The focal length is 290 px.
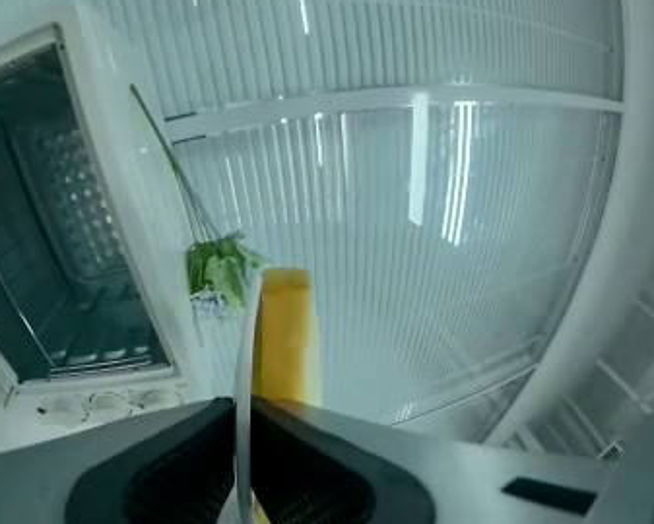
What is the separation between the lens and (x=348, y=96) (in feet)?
1.563

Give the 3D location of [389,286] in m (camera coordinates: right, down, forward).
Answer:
(0.150, 0.058, 0.737)

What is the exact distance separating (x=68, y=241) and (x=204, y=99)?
33.3cm

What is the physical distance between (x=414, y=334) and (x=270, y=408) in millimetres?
840

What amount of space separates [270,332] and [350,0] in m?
0.547

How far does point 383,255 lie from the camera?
682 mm

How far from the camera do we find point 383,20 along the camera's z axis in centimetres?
43.6

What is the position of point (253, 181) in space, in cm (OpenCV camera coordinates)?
(-12.4, -14.3, 49.3)

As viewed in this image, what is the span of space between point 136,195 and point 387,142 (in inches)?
18.86

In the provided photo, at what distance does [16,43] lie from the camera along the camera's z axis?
0.316 ft

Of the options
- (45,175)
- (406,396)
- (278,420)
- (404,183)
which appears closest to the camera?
(278,420)

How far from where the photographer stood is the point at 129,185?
180 mm

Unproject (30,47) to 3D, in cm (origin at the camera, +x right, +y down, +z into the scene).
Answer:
(-19.0, -15.5, 10.4)

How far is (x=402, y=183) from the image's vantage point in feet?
1.999

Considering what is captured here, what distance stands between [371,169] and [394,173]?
54 mm

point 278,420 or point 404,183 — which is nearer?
point 278,420

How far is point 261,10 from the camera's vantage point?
36.3 centimetres

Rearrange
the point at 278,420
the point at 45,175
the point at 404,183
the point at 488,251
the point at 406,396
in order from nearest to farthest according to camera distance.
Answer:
1. the point at 278,420
2. the point at 45,175
3. the point at 404,183
4. the point at 488,251
5. the point at 406,396

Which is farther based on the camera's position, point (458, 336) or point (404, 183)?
point (458, 336)

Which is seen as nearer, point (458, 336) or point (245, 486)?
point (245, 486)

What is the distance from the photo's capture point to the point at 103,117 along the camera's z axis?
148 mm

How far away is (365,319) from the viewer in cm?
76.6

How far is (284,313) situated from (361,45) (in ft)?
1.690
